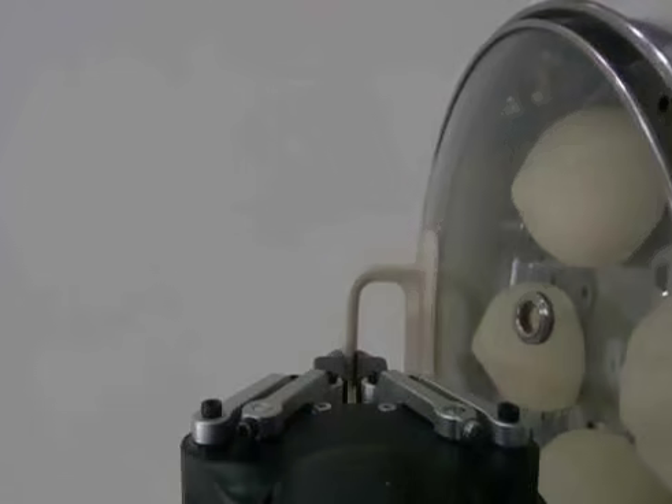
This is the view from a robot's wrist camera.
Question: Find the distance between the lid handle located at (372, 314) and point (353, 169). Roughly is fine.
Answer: 0.17 meters.

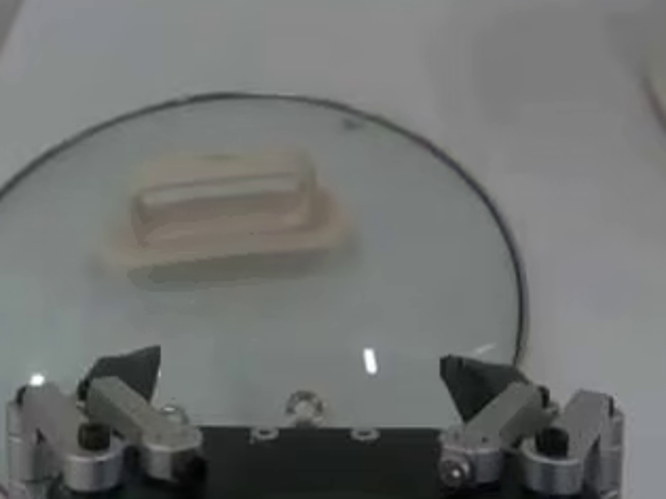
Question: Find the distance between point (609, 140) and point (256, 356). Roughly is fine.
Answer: 0.25 meters.

